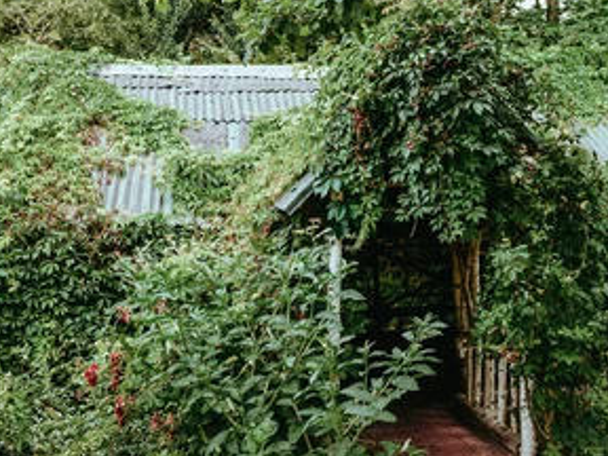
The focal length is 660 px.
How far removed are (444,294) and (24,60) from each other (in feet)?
22.3

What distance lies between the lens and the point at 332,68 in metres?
6.23

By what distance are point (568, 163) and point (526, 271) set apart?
1.03 m

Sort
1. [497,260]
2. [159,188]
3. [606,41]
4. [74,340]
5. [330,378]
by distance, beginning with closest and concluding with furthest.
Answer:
[330,378] → [497,260] → [74,340] → [159,188] → [606,41]

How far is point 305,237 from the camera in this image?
20.9 ft

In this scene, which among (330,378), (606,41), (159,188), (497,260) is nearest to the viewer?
(330,378)

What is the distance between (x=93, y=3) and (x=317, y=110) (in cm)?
1022

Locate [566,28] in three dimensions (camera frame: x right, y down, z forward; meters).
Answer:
(4.59, -3.48, 10.91)

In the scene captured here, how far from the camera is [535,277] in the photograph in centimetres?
536

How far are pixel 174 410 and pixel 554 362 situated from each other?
10.0 ft

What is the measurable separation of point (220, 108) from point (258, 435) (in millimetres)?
7049

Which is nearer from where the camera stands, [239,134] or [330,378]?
[330,378]

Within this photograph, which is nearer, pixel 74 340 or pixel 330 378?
pixel 330 378

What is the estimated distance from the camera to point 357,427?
3.96m

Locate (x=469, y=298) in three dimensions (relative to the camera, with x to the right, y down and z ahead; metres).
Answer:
(1.95, 0.82, 7.63)

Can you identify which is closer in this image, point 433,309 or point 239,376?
point 239,376

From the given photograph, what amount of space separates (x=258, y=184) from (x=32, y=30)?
7630 mm

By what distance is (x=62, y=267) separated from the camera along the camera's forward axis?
7200mm

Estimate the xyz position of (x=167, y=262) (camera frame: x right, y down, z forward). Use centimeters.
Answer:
(-104, 26, 525)

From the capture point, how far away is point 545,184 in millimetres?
5576

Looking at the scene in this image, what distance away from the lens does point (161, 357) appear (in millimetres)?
4383

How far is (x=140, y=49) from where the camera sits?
53.5 feet

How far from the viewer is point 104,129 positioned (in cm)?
870
